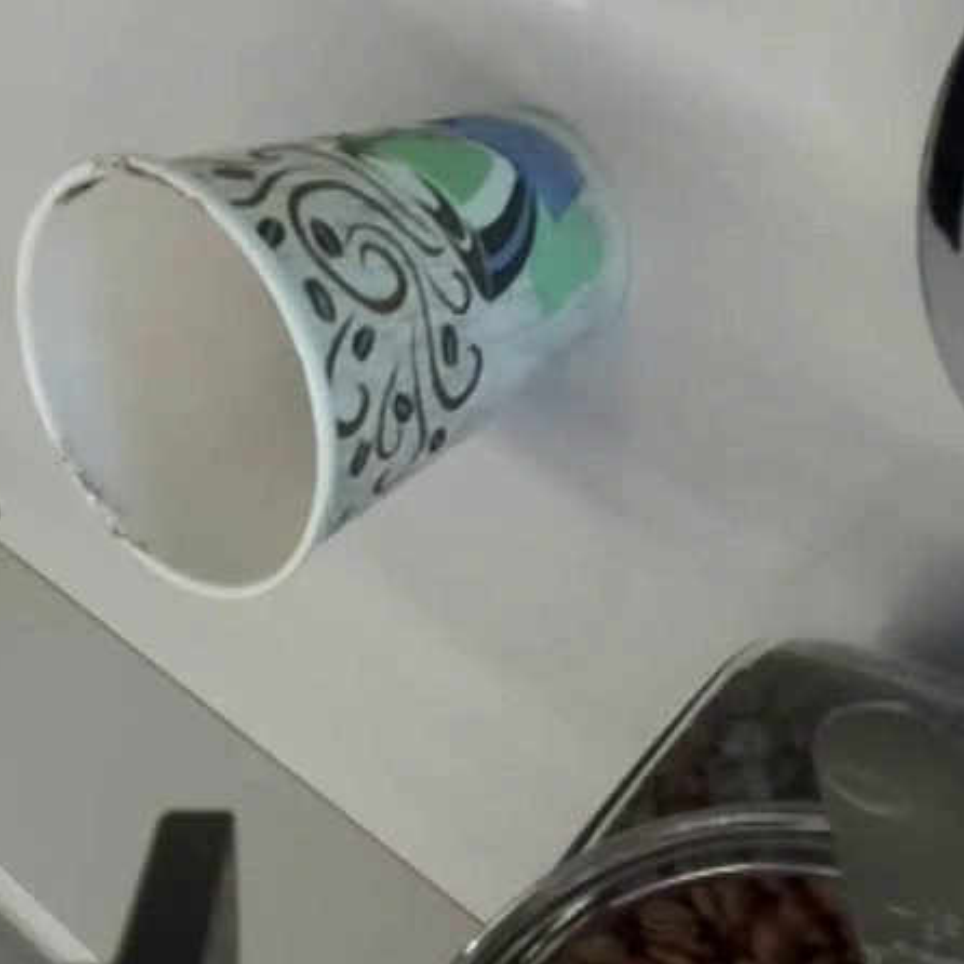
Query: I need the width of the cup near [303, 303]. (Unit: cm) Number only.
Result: 7.3
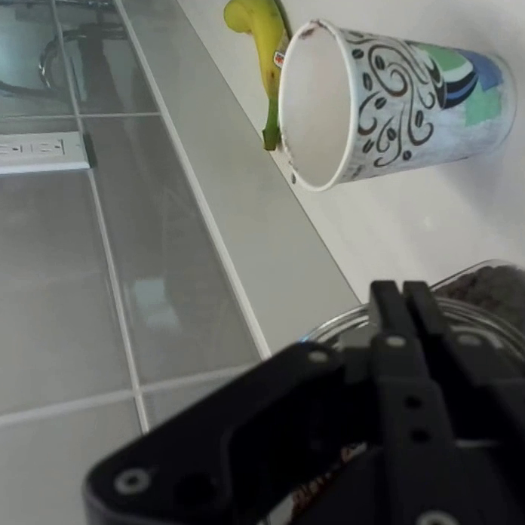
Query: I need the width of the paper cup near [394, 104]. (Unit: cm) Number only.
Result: 7.0
